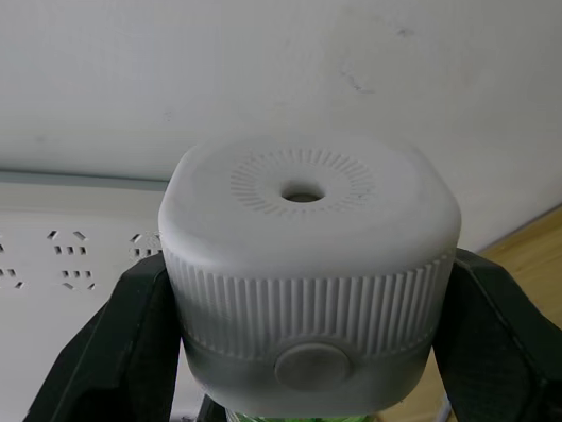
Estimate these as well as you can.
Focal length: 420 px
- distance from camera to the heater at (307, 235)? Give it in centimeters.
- 6.8 cm
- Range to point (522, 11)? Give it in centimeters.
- 17.0 cm
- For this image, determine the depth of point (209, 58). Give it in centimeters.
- 16.9 cm
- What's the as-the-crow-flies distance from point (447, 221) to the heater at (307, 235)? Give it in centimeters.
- 2.5 cm
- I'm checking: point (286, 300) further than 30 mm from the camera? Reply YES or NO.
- YES
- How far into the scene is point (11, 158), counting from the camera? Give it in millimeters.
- 199 mm
